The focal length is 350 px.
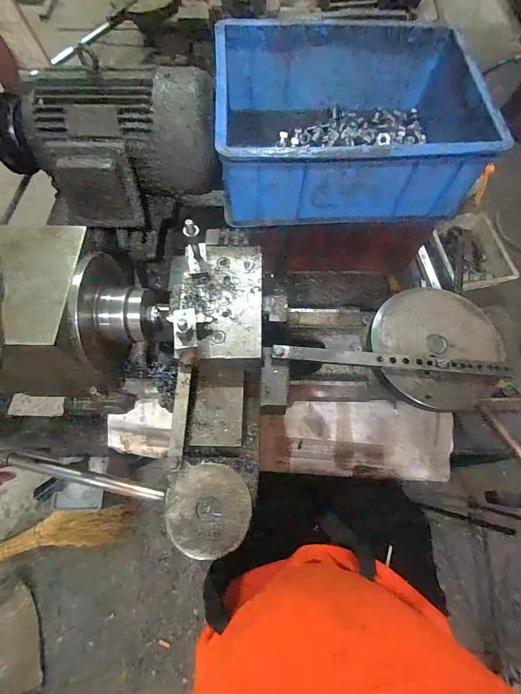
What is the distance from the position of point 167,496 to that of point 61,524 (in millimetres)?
1041

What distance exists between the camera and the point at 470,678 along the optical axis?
22.5 cm

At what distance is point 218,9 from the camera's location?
3.110 feet

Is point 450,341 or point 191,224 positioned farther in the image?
point 450,341

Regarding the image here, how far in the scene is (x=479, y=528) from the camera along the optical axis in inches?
23.00

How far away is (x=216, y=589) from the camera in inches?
21.39

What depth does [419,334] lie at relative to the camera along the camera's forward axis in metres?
0.528

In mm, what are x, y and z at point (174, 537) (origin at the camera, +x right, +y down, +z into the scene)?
(-96, 214, 398)

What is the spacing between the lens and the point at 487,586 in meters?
0.546

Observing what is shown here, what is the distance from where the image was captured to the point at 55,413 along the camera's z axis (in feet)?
2.091

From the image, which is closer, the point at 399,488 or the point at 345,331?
the point at 345,331

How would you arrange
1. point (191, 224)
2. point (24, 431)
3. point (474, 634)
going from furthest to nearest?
point (24, 431) > point (474, 634) > point (191, 224)

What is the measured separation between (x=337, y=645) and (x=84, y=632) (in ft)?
4.074

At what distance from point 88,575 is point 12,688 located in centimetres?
31.9

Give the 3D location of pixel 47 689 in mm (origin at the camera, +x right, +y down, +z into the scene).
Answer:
(-625, 1008, 1045)

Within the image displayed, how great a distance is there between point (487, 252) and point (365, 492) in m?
0.550

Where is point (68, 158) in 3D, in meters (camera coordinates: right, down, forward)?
(-0.287, -0.281, 0.522)

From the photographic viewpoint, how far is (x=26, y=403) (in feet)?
2.039

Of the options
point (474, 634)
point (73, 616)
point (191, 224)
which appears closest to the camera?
point (191, 224)

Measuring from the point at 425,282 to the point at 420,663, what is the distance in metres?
0.651

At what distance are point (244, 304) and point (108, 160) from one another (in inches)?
12.13

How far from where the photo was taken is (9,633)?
1.090m
